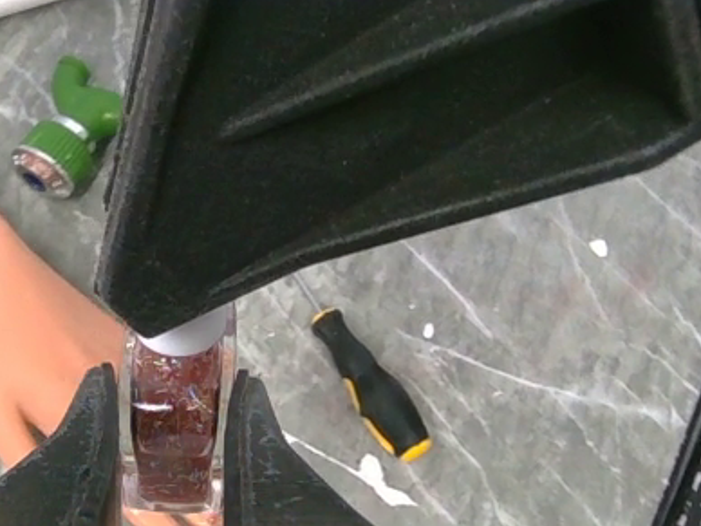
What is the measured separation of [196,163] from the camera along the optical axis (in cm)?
9.9

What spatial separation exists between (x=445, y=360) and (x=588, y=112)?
12.68 inches

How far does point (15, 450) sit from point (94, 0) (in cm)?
29.5

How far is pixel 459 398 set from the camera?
0.408m

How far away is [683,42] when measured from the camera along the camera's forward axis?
0.286 ft

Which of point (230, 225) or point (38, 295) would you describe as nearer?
point (230, 225)

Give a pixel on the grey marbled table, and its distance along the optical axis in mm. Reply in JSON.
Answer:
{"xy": [542, 313], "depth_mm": 431}

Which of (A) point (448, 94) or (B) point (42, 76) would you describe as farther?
(B) point (42, 76)

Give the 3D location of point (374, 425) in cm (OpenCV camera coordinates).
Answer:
(1.1, 7.8, 37.7)

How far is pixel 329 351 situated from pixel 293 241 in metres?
0.302

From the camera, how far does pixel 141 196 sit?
100 millimetres

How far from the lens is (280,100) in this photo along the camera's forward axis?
0.095 meters

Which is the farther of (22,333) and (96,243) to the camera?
(96,243)

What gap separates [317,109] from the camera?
9.8cm

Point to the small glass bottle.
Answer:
[176, 436]

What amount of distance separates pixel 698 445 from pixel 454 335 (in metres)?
0.128

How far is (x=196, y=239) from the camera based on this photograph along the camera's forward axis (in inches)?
4.21

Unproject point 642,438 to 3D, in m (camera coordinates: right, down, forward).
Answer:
(0.142, 0.088, 0.410)

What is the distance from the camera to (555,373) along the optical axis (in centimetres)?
41.9

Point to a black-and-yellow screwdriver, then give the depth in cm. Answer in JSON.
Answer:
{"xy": [369, 391], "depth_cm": 38.2}
